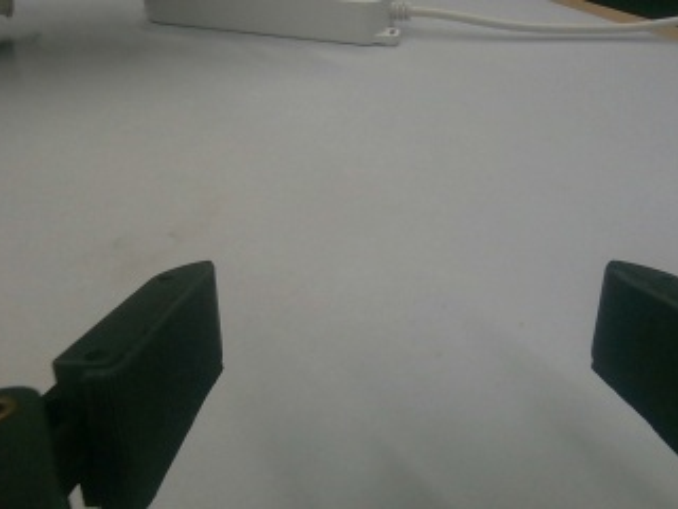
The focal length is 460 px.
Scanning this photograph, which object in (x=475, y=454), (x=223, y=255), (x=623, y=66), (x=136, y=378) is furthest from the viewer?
(x=623, y=66)

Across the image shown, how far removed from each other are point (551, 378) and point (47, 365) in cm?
17.4

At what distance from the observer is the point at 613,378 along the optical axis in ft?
0.293

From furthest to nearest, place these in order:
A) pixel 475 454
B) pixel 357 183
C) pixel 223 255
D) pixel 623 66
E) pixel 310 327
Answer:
pixel 623 66 > pixel 357 183 > pixel 223 255 > pixel 310 327 > pixel 475 454

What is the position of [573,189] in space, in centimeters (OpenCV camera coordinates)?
(11.9, -3.3, 23.0)

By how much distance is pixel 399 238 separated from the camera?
20.5 cm

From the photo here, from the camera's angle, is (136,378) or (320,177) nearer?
(136,378)

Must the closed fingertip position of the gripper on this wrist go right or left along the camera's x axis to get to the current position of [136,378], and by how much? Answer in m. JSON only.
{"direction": "left", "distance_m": 0.040}

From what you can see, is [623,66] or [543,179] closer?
[543,179]

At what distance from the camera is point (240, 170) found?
0.241m

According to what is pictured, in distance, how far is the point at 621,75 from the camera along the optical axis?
0.324 m

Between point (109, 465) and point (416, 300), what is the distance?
13.4cm

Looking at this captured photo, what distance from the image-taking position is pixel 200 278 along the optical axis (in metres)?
0.084

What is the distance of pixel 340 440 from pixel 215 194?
0.136 meters

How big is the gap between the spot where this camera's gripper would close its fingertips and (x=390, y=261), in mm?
84

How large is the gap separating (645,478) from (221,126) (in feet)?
0.836

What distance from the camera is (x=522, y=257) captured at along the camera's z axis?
7.75 inches

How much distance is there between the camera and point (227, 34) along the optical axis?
371mm

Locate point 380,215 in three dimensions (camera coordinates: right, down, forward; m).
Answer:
(0.020, -0.018, 0.216)

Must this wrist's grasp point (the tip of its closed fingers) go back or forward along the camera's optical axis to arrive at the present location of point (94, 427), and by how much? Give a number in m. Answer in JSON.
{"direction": "back", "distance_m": 0.052}

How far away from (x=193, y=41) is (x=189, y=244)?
0.760 feet

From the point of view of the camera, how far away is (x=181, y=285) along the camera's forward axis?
0.267 ft

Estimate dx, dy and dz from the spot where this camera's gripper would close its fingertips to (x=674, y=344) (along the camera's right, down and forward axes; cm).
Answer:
(4.3, 0.9, -3.7)

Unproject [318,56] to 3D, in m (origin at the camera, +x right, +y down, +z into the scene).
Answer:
(-0.015, -0.147, 0.342)

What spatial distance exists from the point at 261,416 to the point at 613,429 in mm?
113

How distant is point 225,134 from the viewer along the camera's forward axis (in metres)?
0.266
